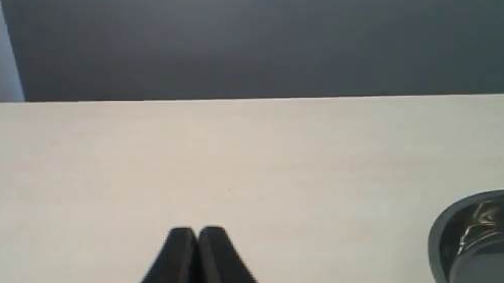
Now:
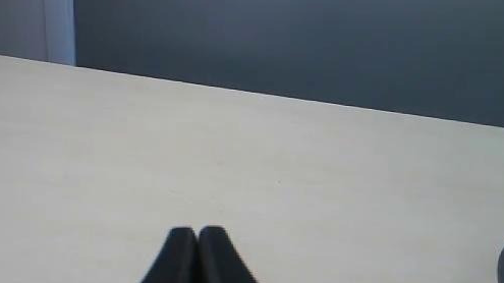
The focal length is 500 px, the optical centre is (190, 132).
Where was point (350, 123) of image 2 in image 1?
[294, 116]
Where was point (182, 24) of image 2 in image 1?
[124, 38]
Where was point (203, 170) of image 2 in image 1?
[159, 191]
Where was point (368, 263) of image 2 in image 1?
[318, 256]
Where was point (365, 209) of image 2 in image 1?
[312, 202]
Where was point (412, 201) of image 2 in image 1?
[355, 186]
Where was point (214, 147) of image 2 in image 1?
[167, 164]
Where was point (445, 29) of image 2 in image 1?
[373, 4]
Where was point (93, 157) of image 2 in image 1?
[51, 196]
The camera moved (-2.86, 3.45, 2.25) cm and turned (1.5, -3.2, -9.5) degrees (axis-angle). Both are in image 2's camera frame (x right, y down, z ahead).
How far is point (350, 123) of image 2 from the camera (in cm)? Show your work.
Match in image 1: (294, 116)
Lens distortion: small
Corrected for the turn = (294, 116) rotated by (-1.5, 3.2, 9.5) degrees = (324, 149)
Shift in x = 324 - 350 = -26 px
Pixels from centre = 324 - 190 = 134 px
Depth = (focal length * move right - pixels from centre * move ahead) / shift = (500 * (-2.86) - 134 * 2.25) / (-26) = (-1430 - 301.5) / (-26) = -1731.5 / (-26) = 66.6 cm
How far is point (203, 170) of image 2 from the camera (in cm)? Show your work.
Match in image 1: (159, 191)
Lens distortion: small
Corrected for the turn = (159, 191) rotated by (-1.5, 3.2, 9.5) degrees = (176, 200)
Shift in y = 200 - 170 = 30 px
Pixels from centre = 200 - 132 = 68 px
Depth = (focal length * move down - pixels from centre * move ahead) / shift = (500 * 3.45 - 68 * 2.25) / 30 = (1725 - 153) / 30 = 1572 / 30 = 52.4 cm
